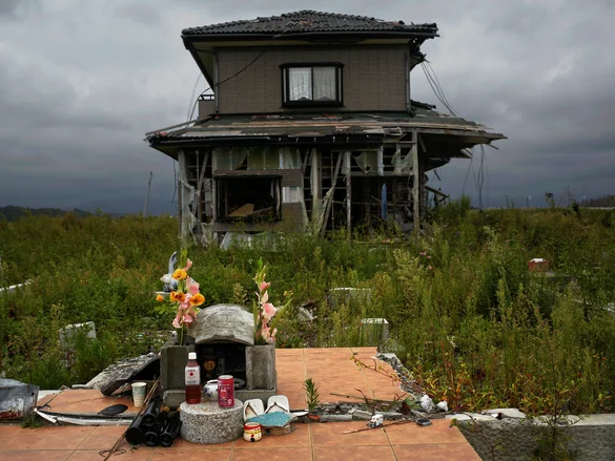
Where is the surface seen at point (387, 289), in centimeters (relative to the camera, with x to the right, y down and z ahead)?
(123, 91, 859)

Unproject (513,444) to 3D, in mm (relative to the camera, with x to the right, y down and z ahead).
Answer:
(1617, 1684, 4395)

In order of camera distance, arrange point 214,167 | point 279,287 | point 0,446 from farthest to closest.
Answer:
point 214,167
point 279,287
point 0,446

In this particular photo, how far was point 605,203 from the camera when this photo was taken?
21.4 metres

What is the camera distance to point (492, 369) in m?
5.13

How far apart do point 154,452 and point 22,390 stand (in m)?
1.49

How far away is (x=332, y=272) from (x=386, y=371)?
499cm

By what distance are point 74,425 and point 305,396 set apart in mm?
1951

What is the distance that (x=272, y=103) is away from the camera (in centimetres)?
1721

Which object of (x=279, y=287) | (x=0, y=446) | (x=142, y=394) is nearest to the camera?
(x=0, y=446)

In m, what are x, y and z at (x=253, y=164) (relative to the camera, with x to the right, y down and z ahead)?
(-1.50, -1.85, 15.43)

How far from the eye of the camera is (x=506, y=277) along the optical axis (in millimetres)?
7799

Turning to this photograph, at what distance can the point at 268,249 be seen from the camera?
503 inches

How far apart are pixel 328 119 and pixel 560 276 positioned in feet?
30.4

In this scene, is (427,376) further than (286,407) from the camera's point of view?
Yes

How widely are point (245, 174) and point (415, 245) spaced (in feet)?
17.4

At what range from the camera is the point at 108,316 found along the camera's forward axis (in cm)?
824

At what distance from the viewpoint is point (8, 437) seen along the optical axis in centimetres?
426

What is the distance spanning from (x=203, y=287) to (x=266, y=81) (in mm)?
9998

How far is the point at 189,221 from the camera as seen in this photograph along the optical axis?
16048 mm

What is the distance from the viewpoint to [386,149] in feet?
52.4

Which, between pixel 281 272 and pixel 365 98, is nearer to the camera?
pixel 281 272

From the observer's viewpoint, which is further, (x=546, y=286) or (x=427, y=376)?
(x=546, y=286)
